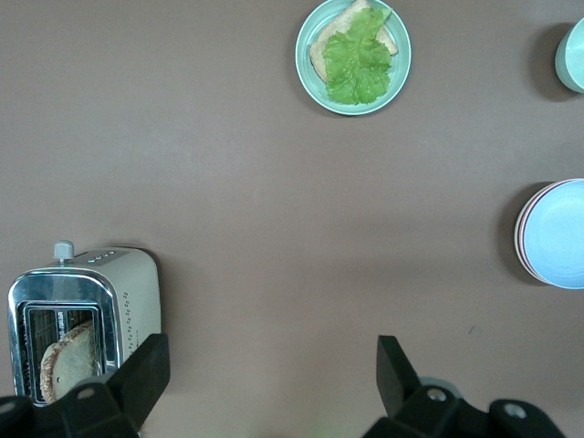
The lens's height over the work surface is 646 millimeters.
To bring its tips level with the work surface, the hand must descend 491 millimeters.
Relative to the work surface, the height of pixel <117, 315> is 162 millimeters.
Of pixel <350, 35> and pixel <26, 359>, pixel <26, 359> is higher.
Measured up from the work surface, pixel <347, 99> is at 16 millimeters.
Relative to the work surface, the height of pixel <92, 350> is 156 millimeters.
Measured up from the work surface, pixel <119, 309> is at 157 millimeters.
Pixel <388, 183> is 0 millimeters above the work surface.
